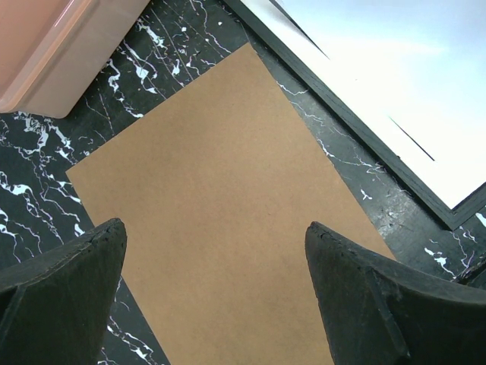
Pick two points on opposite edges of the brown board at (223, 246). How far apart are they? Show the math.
Actual size: about 30.0 cm
Edge pixels: (139, 304), (335, 171)
Apparent size = sqrt((335 - 139)^2 + (304 - 171)^2) = 237 px
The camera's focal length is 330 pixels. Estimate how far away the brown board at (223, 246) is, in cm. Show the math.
Distance = focal length * actual size / apparent size = 330 * 30.0 / 237 = 41.8 cm
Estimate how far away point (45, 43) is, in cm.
34.4
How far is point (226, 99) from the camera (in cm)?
41.7
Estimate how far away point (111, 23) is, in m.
0.396
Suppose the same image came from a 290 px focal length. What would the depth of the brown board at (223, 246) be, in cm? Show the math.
Distance = focal length * actual size / apparent size = 290 * 30.0 / 237 = 36.7 cm
